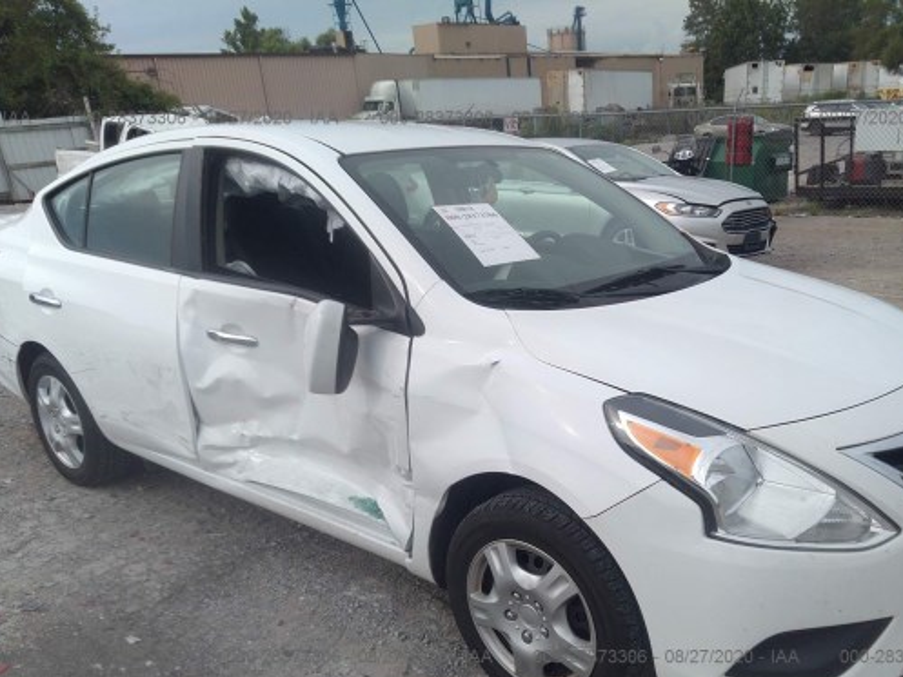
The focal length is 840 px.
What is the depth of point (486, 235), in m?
2.88
